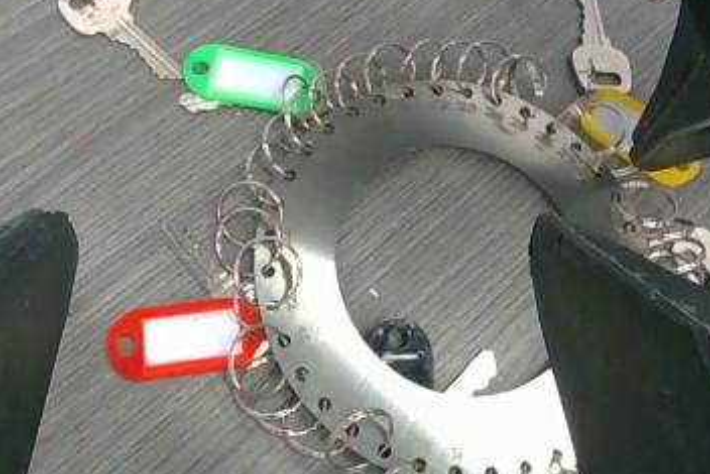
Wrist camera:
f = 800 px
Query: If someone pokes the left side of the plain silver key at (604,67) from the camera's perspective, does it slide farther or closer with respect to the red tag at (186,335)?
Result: farther
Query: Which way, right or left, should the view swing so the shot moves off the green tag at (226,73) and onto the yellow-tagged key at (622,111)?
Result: right
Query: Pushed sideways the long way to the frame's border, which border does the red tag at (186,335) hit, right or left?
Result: right
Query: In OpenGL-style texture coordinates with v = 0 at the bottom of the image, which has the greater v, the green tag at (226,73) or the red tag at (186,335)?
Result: the green tag
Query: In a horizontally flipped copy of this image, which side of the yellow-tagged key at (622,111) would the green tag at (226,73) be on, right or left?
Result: right
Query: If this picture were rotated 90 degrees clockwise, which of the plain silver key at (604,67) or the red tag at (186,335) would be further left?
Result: the red tag
